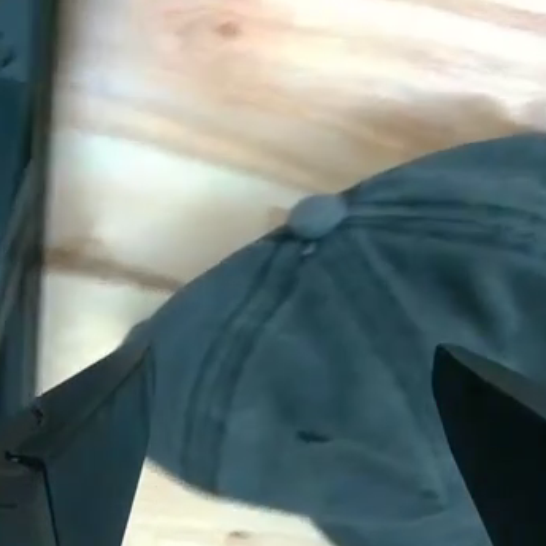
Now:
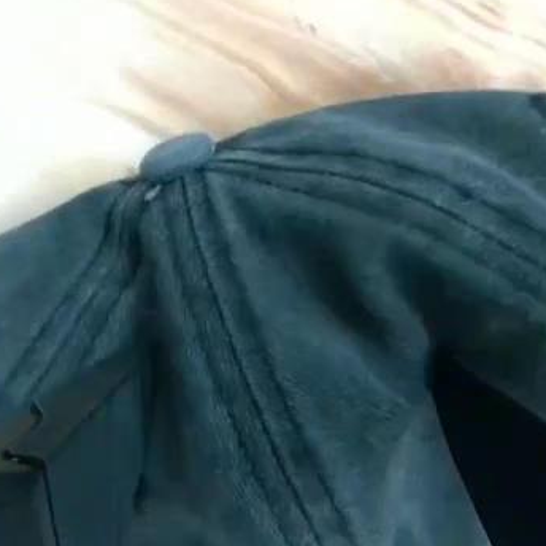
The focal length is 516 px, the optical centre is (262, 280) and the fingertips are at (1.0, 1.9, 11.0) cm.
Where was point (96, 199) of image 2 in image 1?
[251, 255]
